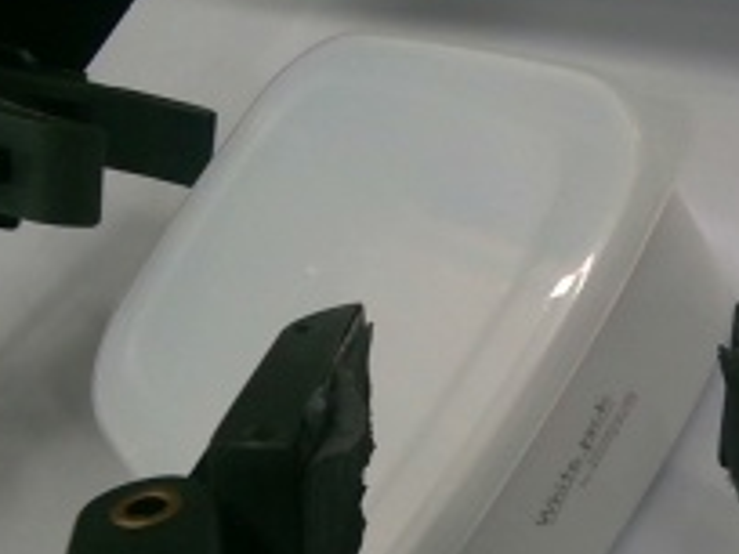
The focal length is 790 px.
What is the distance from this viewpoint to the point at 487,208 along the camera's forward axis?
5.62 inches

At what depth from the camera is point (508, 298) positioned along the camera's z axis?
0.129m

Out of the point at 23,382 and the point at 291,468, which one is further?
the point at 23,382

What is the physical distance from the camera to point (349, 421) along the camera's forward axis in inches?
3.49

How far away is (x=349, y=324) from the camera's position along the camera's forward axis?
0.098 m

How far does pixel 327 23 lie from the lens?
35.0cm

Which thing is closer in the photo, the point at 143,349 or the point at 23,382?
the point at 143,349

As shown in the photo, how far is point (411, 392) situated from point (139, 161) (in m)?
0.148

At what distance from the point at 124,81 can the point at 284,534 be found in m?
0.432

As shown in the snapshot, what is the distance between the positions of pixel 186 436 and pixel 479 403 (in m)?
0.076

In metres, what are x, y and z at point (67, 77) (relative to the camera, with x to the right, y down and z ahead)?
(-0.088, -0.059, 0.253)

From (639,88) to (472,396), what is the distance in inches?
5.25

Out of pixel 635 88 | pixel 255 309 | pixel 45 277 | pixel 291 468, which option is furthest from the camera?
pixel 45 277

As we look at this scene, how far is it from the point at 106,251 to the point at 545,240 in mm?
290

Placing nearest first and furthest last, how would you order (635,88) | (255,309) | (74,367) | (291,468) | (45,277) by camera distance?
(291,468)
(255,309)
(635,88)
(74,367)
(45,277)

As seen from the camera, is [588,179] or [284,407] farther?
[588,179]

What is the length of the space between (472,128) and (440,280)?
0.033 meters

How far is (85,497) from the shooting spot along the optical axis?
0.982 feet

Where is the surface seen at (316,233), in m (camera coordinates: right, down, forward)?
(-0.011, -0.009, 0.175)

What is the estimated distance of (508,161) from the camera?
0.474ft

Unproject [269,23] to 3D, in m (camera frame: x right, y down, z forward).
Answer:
(-0.045, -0.118, 0.385)

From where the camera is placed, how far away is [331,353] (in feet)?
0.295

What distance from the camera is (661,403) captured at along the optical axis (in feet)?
0.524
